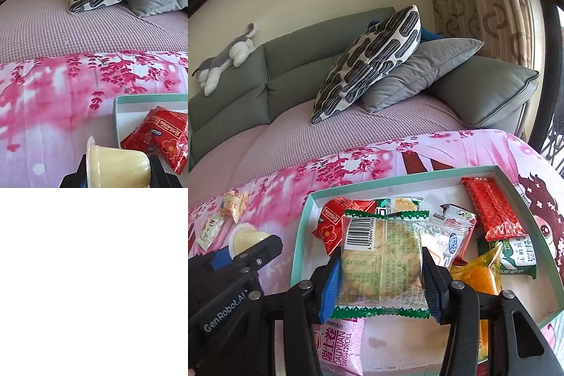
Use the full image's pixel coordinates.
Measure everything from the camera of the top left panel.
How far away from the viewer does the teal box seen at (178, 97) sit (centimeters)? 22.7
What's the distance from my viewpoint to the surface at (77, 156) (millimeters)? 196
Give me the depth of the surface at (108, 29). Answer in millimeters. 384
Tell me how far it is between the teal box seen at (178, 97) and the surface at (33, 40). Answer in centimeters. 30.5
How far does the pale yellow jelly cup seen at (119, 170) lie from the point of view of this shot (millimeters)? 90
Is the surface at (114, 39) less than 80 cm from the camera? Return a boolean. true
